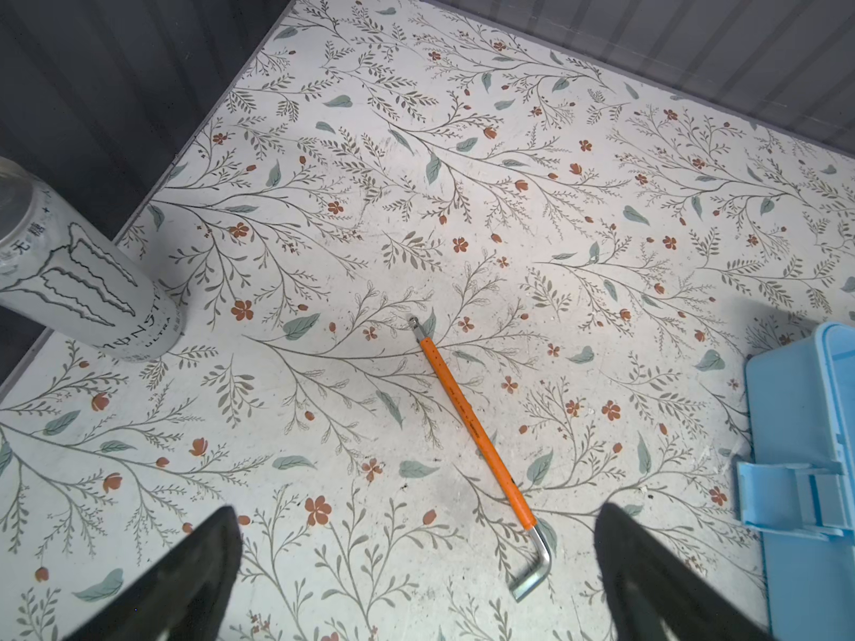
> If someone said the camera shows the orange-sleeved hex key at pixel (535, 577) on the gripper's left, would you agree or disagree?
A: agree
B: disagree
B
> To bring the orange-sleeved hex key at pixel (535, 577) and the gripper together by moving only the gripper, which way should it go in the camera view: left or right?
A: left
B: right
B
